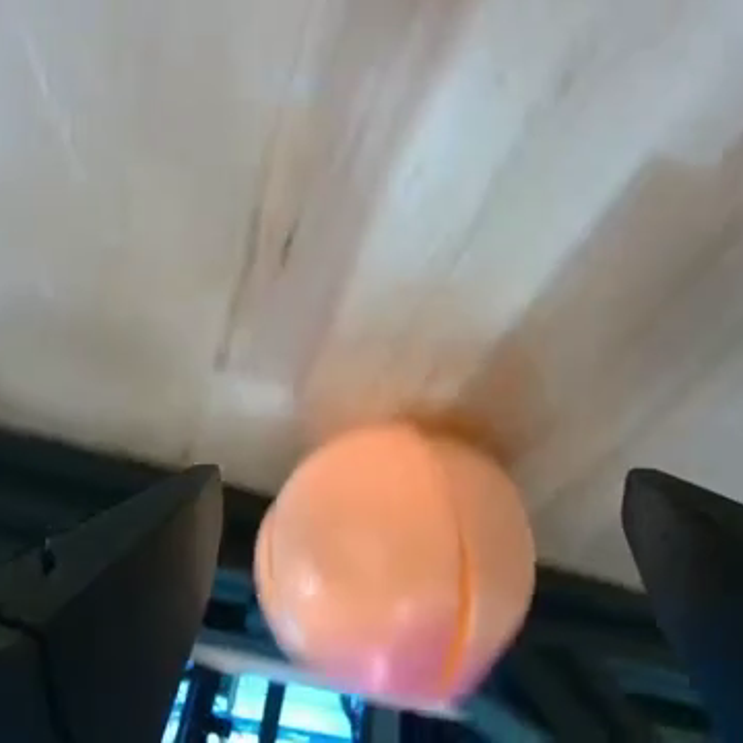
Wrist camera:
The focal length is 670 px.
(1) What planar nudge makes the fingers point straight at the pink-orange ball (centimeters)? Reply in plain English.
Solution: To aim the arm at the pink-orange ball, jog it 0.5 cm left and 1.3 cm down.
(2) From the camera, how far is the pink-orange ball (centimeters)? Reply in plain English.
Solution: The pink-orange ball has a depth from the camera of 11.5 cm.
